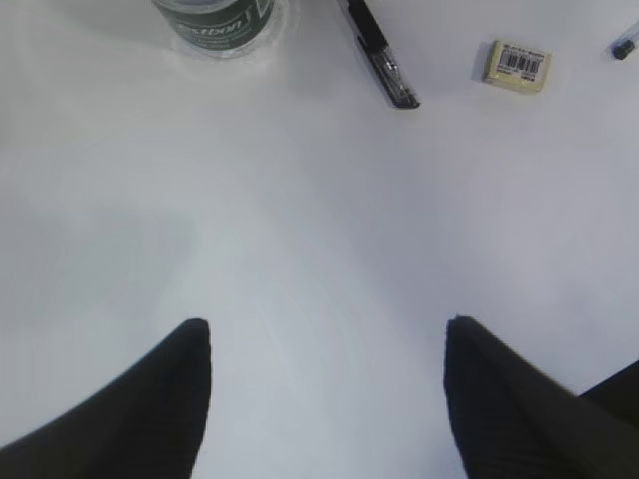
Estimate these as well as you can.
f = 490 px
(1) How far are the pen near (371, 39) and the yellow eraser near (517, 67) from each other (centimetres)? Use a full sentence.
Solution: A straight line from the pen near (371, 39) to the yellow eraser near (517, 67) would be 8.4 cm long.
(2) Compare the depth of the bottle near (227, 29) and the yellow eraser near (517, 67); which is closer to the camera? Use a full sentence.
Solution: Of the bottle near (227, 29) and the yellow eraser near (517, 67), the shallower in depth is the bottle.
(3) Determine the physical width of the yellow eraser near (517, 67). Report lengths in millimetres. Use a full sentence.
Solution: The width across the yellow eraser near (517, 67) works out to 33 mm.
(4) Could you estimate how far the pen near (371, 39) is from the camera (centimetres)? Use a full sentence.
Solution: The pen near (371, 39) appears at a camera distance of 27.9 cm.
